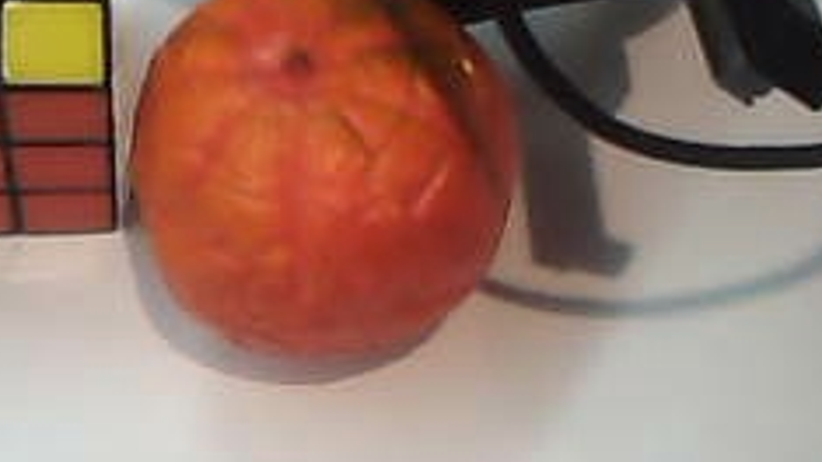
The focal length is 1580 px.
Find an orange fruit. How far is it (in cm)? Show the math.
Location: (323, 124)
Opposite edges: (134, 159), (519, 159)
Size in the image = 519 − 134 = 385 px
Physical size ≈ 6.8 cm
Depth = focal length × physical size / size in the image = 1580 × 6.8 / 385 = 27.9 cm
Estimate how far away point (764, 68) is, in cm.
23.2
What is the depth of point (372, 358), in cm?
32.5
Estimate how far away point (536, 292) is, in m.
0.339
